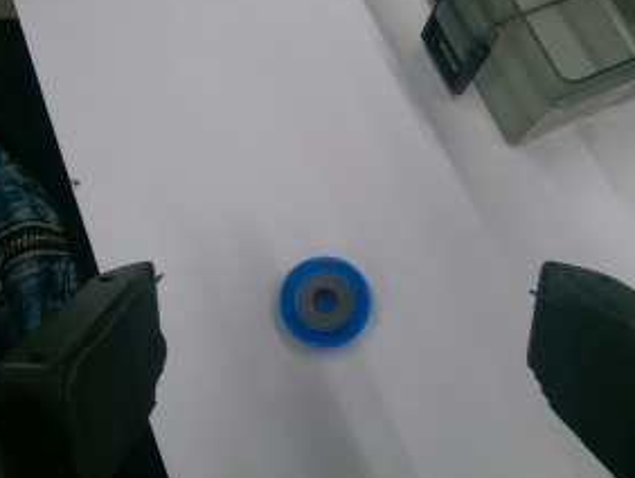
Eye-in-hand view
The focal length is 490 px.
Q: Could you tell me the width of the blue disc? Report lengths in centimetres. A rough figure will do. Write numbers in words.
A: Three centimetres
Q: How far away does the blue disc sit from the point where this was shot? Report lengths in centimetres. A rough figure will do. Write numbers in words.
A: Sixteen centimetres
